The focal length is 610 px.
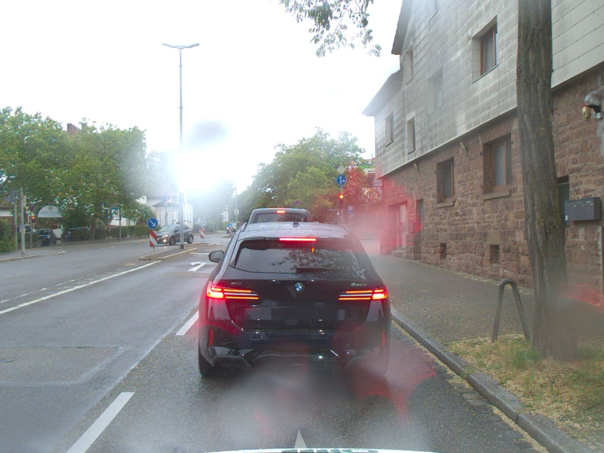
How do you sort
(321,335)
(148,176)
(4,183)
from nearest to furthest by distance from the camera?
(321,335) → (4,183) → (148,176)

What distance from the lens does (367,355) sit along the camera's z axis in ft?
17.4

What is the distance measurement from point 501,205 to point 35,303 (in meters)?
10.2

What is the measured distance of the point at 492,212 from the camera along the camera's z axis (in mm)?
14739

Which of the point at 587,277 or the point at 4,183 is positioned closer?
the point at 587,277

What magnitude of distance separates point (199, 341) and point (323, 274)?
120cm

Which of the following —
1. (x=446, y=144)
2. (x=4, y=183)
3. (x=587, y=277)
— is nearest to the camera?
(x=587, y=277)

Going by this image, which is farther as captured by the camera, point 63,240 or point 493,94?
point 63,240

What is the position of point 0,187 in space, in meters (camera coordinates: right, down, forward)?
(-27.35, -3.39, 55.21)

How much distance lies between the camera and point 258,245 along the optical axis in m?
5.45

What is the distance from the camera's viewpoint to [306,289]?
5.28 metres

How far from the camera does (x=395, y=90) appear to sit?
913 inches

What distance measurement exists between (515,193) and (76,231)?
50351 millimetres

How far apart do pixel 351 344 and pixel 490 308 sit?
5.40m

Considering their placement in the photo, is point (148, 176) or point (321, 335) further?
point (148, 176)

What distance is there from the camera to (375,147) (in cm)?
2720

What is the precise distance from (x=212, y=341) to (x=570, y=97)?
28.6 ft

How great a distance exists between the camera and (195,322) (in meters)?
5.28

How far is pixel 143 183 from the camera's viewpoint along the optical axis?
184ft

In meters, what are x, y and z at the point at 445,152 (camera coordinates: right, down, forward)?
(4.31, -2.11, 18.35)

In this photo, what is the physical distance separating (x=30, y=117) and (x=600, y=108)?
54692 millimetres

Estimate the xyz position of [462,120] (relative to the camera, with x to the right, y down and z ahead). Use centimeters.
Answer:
(421, -265, 1604)

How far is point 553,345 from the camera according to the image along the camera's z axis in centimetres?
570
